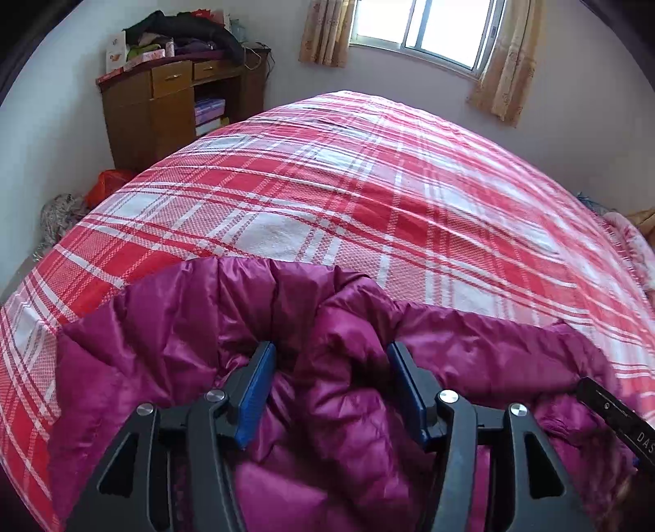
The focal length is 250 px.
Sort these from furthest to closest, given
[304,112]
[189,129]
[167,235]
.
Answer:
[189,129]
[304,112]
[167,235]

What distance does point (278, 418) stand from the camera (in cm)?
9.4

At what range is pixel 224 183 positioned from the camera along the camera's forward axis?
21.0 cm

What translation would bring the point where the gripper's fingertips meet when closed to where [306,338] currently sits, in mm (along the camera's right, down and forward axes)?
(-11, -10, -19)

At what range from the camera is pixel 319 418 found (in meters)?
0.083

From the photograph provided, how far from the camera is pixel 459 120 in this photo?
1.338 metres

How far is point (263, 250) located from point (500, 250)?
0.779ft

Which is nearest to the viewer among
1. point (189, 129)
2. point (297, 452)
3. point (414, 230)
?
point (297, 452)

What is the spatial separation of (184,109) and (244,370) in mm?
1490

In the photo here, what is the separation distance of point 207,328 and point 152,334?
0.088 ft

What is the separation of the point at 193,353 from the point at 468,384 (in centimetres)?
13.0

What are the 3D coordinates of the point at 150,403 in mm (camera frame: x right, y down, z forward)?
(-61, 41, 62)

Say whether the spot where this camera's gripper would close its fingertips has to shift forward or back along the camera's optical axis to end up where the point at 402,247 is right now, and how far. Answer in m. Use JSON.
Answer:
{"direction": "forward", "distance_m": 0.060}

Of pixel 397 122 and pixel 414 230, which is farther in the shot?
pixel 397 122

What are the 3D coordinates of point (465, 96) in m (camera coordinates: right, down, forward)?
(0.942, -1.293, 1.201)

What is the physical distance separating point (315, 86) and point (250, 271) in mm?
1985

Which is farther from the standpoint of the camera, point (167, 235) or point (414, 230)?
point (414, 230)

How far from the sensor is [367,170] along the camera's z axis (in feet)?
0.880

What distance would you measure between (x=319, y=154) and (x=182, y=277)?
236 millimetres

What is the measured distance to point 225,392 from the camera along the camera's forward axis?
2.84 inches

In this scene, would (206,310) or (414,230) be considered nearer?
(206,310)

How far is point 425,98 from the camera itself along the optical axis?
131.7 centimetres

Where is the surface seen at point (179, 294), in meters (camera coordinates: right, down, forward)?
(-0.072, 0.006, 0.104)

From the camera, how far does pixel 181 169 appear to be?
227mm

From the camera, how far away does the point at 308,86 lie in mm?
1474

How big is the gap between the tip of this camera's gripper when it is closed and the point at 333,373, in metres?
0.037

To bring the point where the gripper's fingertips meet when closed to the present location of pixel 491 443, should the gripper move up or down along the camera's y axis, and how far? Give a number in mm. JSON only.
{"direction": "down", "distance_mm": 20}
